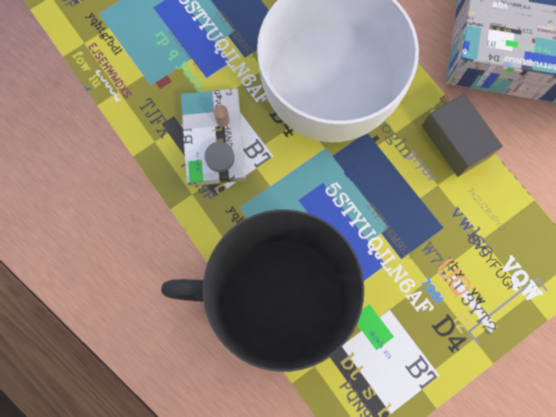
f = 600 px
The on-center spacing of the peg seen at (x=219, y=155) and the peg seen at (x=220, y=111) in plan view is 31 millimeters.
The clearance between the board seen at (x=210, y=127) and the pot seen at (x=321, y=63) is 21 millimeters.
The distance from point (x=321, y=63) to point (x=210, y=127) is 105 millimeters.
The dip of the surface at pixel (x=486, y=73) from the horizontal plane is 90 degrees.
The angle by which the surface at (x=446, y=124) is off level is 0 degrees.
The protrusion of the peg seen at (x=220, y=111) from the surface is 19 millimeters.
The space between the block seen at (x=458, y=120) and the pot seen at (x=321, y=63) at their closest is 23 millimeters.
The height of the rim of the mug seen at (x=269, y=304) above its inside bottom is 86 millimeters.
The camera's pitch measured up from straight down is 13 degrees.
